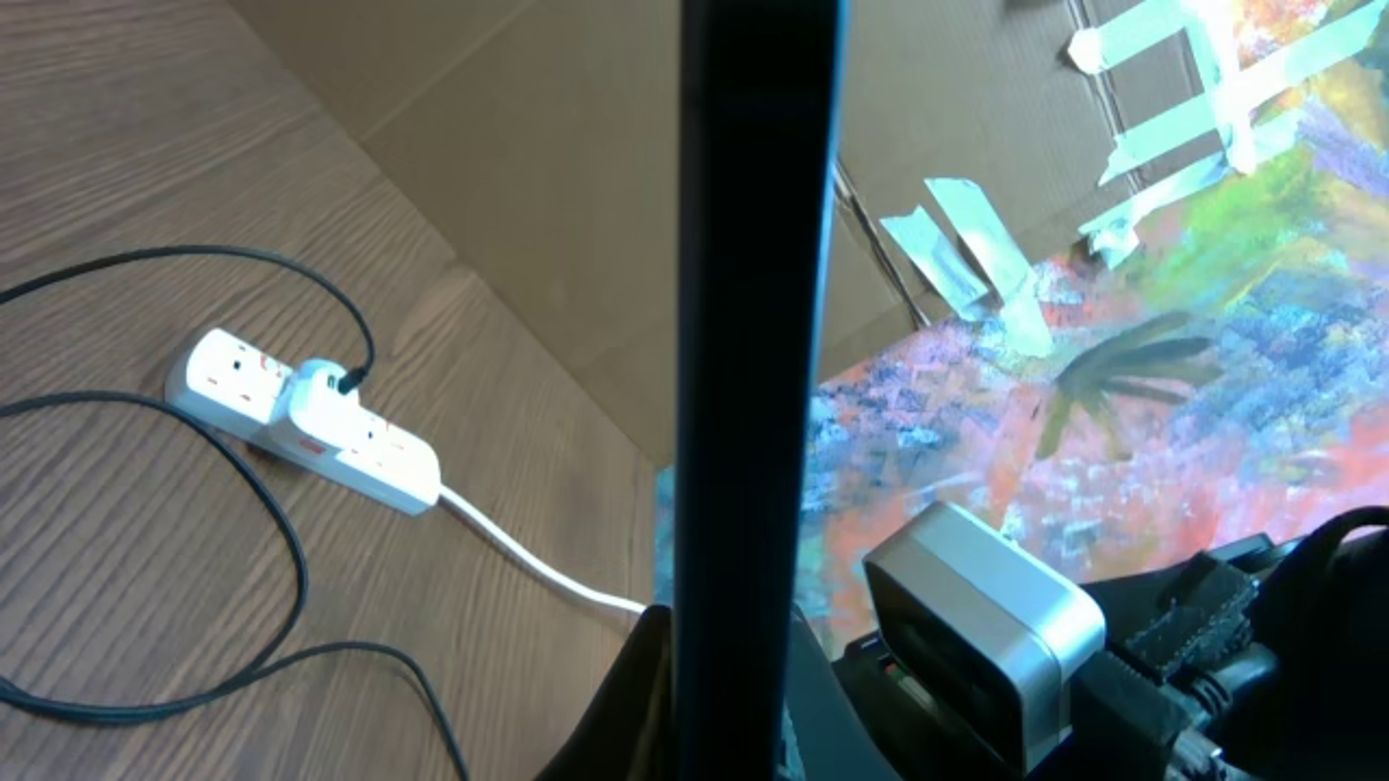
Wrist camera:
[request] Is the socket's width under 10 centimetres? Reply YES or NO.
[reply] YES
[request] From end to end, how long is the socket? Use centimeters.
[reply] 20.6
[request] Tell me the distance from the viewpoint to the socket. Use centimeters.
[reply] 47.7
